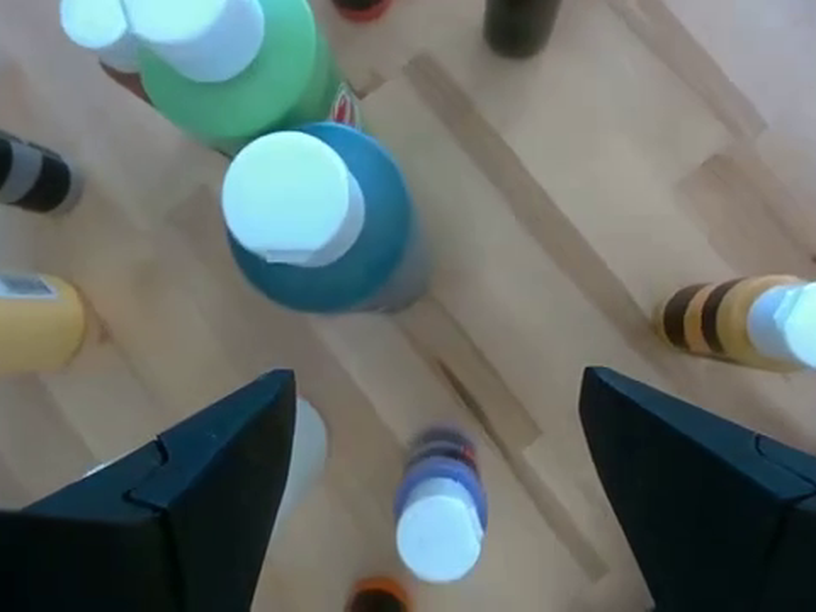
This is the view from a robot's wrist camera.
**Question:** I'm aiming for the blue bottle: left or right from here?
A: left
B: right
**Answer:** A

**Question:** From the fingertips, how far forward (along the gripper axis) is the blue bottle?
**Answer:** 0.015 metres

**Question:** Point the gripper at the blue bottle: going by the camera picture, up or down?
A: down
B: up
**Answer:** B

